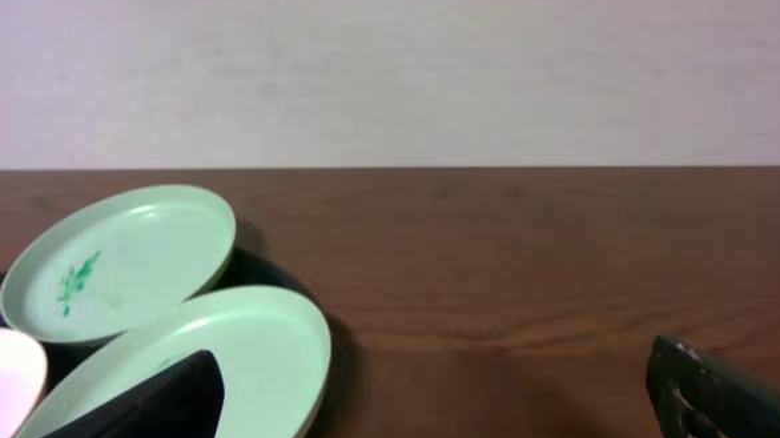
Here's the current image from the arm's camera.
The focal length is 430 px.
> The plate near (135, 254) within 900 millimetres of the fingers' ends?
Yep
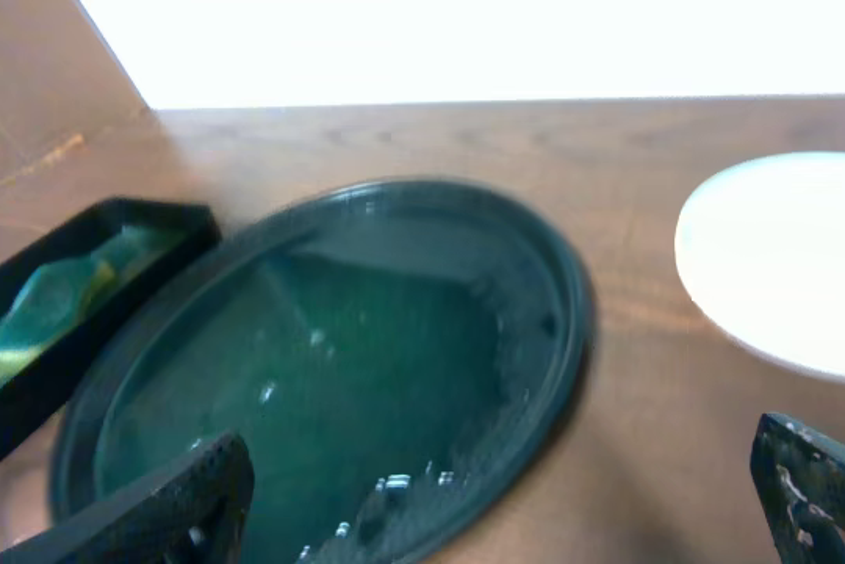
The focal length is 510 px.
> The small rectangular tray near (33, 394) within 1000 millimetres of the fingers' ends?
Yep
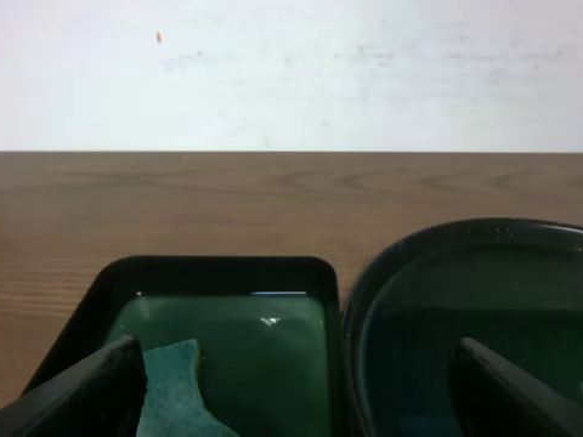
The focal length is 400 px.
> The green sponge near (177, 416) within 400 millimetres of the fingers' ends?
Yep
